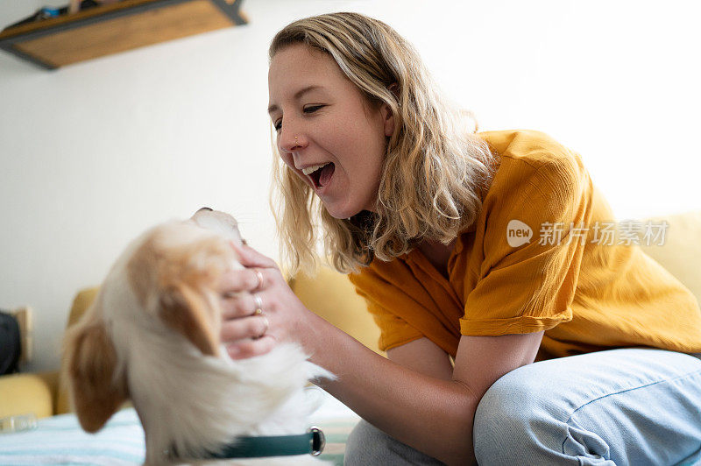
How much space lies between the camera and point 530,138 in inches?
40.9

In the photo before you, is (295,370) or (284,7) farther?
(284,7)

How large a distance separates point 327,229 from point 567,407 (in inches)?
25.3

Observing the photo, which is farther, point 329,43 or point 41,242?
point 41,242

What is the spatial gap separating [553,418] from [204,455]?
0.49 m

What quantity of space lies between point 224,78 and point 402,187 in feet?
5.94

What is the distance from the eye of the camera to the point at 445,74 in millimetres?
2287

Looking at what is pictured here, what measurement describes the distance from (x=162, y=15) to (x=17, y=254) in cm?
139

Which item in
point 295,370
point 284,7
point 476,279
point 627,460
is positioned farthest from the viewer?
point 284,7

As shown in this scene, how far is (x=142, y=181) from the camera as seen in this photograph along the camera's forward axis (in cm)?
266

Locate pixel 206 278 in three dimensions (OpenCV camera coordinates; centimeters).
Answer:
(-16, 5, 61)

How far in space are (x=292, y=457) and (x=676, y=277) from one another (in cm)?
139

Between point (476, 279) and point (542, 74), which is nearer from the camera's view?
point (476, 279)

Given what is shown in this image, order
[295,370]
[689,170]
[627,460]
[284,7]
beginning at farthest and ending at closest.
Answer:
[284,7] > [689,170] > [627,460] > [295,370]

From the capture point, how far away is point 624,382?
3.01 feet

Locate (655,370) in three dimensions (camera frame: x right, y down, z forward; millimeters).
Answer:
(530, 240, 966)

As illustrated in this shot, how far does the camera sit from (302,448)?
2.35 feet

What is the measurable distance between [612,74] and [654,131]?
0.27 metres

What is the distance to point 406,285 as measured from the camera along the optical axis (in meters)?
1.18

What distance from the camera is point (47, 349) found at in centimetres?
269

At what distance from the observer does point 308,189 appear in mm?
1271

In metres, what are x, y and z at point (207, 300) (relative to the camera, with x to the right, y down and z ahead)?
(-0.15, 0.07, 0.60)

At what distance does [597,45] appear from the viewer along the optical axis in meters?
2.18
